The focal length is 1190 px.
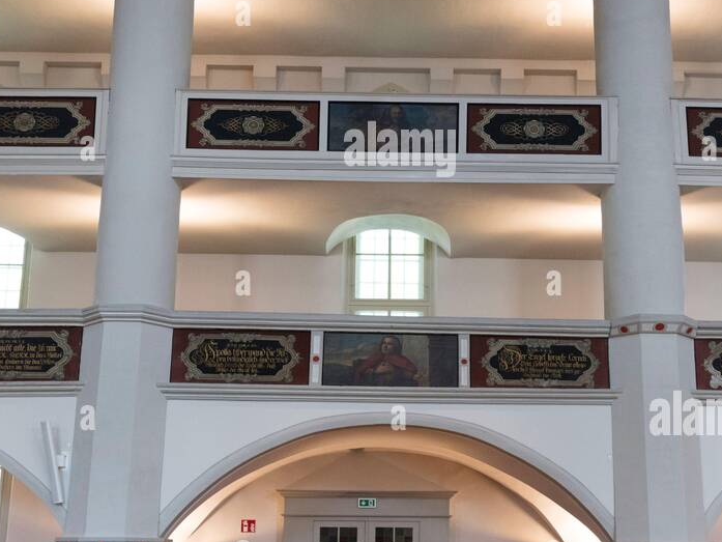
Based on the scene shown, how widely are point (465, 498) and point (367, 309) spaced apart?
280 centimetres

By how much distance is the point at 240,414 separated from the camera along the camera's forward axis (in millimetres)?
12315

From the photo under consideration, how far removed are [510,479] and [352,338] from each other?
3.75m

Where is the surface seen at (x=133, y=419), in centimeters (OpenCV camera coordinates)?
(-225, 146, 1199)

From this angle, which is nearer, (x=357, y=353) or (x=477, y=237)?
(x=357, y=353)

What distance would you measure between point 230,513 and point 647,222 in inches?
263

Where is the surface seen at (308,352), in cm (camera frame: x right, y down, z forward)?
(-55, 85, 1253)

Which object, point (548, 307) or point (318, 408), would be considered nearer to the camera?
point (318, 408)

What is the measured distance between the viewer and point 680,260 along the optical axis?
12554 millimetres

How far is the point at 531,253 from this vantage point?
51.6 ft

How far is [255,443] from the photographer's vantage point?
12233 mm

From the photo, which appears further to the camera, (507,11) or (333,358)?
(507,11)

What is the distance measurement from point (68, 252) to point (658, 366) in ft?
26.4

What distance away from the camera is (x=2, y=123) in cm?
1325

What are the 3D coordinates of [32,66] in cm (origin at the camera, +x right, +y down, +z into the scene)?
(-449, -279, 1628)

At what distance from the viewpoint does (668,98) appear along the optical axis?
12937 millimetres

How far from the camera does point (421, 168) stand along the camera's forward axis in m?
13.0

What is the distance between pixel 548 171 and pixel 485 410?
2709 mm

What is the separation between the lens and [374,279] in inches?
638

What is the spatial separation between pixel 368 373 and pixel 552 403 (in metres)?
1.93

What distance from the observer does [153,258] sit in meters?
12.5
